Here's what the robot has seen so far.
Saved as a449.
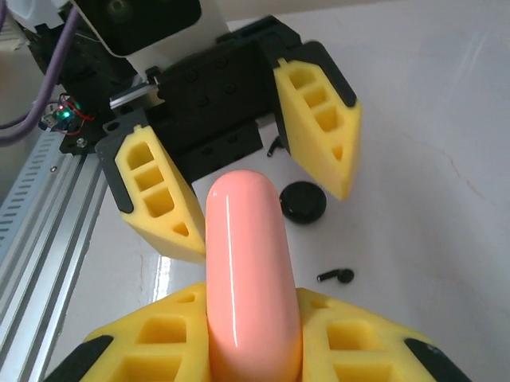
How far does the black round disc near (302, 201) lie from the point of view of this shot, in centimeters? 31.8 cm.
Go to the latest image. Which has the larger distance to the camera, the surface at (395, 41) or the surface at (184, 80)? The surface at (395, 41).
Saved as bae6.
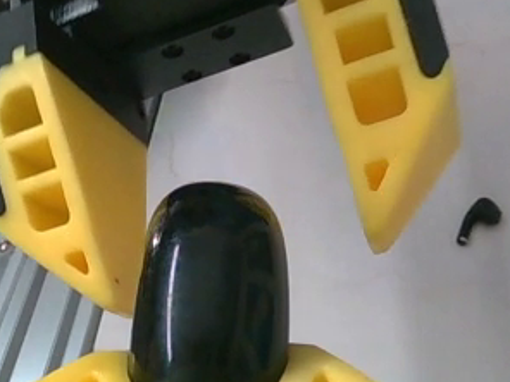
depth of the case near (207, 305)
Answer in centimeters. 8.2 cm.
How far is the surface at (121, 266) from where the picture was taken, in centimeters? 15.7 cm.
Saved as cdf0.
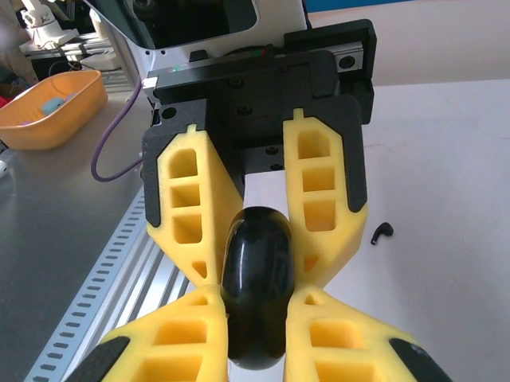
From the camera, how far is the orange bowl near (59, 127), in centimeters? 60.9 cm.
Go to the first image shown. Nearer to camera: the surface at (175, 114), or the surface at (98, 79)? The surface at (175, 114).
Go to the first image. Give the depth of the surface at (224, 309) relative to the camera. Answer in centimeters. 6.5 cm.
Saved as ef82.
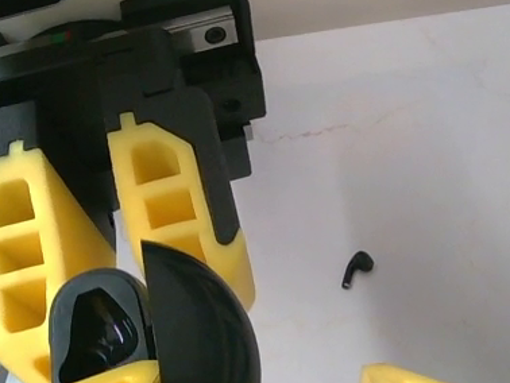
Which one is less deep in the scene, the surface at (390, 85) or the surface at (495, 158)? The surface at (495, 158).
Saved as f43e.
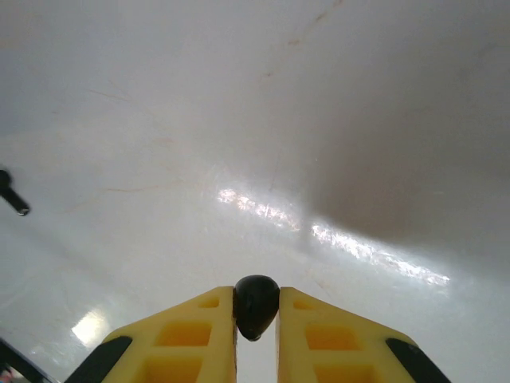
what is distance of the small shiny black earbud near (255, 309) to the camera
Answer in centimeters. 8.0 cm.
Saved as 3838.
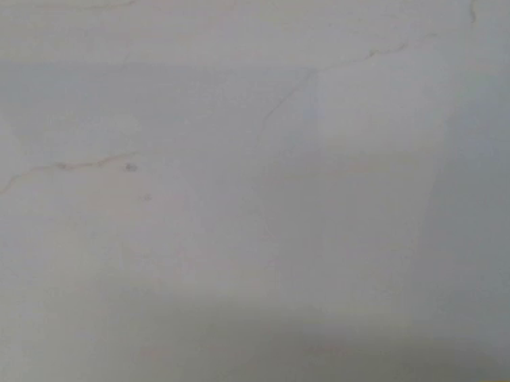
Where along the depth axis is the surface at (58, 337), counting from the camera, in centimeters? 21.0 cm.
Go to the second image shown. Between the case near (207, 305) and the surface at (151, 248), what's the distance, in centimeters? 1.2 cm.
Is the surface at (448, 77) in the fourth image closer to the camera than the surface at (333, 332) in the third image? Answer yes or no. No.
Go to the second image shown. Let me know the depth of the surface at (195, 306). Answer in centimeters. 8.1 cm.
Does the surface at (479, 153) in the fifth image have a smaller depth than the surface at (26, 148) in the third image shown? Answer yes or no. Yes.
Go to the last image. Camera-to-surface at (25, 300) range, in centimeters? 22.4 cm.
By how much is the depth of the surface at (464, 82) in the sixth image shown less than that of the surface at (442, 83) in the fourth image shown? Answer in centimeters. 25.7 cm.
